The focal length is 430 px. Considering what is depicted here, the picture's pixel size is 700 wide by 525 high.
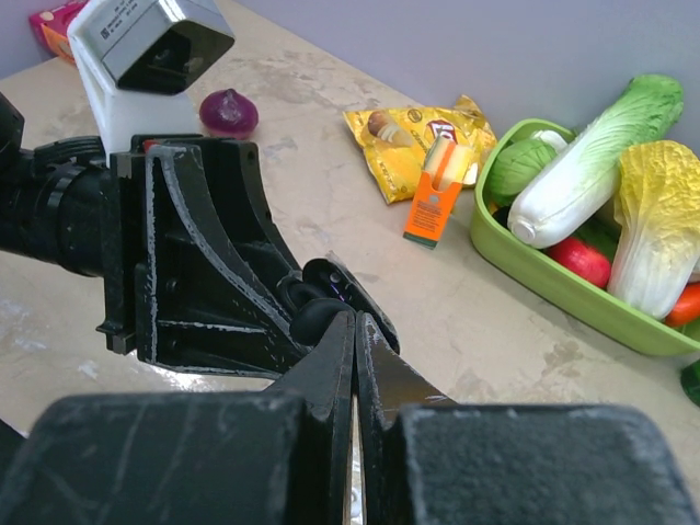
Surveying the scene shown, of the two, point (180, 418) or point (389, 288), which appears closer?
point (180, 418)

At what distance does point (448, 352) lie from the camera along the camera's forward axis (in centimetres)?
48.9

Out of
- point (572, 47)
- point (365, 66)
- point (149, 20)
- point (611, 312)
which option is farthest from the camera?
point (365, 66)

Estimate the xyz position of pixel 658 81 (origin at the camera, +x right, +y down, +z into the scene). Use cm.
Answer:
(39.3, -23.0, 53.8)

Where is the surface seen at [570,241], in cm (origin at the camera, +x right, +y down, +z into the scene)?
(27.0, -2.6, 52.1)

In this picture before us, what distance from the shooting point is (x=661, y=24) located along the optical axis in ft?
1.71

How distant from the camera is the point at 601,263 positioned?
50.6 cm

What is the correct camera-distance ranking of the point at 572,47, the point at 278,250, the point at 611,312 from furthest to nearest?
the point at 572,47, the point at 611,312, the point at 278,250

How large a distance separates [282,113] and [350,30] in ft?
0.70

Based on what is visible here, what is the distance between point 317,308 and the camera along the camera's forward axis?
0.15m

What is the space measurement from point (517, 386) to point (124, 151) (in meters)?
0.46

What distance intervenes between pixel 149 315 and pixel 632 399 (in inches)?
21.58

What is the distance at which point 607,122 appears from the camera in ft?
1.68

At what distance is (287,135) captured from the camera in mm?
640

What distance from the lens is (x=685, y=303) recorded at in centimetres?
50.3

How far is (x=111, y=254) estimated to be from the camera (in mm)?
183

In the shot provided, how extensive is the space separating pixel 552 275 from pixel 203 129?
491 mm

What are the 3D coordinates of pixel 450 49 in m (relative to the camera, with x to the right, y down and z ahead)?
(0.158, -0.333, 0.673)

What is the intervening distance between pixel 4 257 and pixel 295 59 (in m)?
0.53

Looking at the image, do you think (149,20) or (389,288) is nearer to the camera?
(149,20)

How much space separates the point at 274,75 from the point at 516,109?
1.300 feet

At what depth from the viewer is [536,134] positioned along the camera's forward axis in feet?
2.09

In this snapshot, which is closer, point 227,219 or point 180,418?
point 180,418
